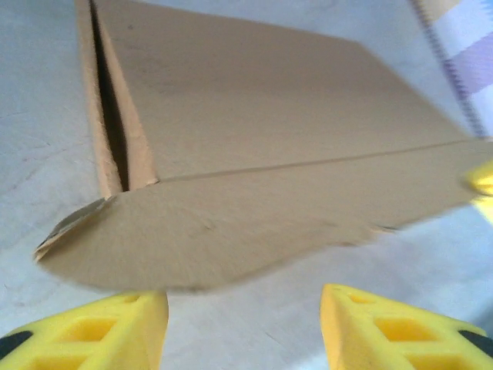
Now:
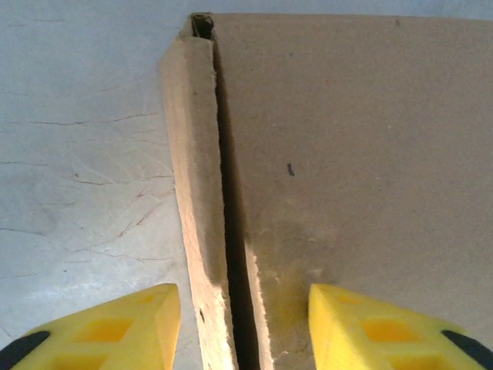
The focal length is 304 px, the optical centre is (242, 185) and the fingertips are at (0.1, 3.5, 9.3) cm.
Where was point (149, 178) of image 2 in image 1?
[30, 149]
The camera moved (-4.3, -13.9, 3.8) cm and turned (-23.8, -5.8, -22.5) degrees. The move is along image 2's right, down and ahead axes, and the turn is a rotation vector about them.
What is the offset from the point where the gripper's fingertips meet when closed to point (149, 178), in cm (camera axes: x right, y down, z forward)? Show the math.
Same point in image 1: (30, 149)
Lens distortion: small
With the camera's turn undone = (30, 149) rotated by (23.8, 5.8, 22.5) degrees = (94, -74)
Shift in y = -74 − 178 = -252 px
Pixels from centre = -74 − 185 = -259 px
Depth = (focal length × move down − pixels from centre × move ahead) ÷ shift = (304 × (-13.9) − (-259) × 3.8) ÷ (-252) = (-4225.6 − (-984.2)) ÷ (-252) = -3241.4 ÷ (-252) = 12.9 cm
Right of the camera = (x − centre x) × depth ÷ focal length = (149 − 242) × 12.9 ÷ 304 = -3.9 cm
Down from the camera = (y − centre y) × depth ÷ focal length = (178 − 185) × 12.9 ÷ 304 = -0.3 cm
From the fingertips = (right, down, depth) − fingertips = (-3.9, -0.3, 12.9) − (0.1, 3.5, 9.3) = (-4.0, -3.8, 3.6) cm
Is that point where the fingertips would close? no
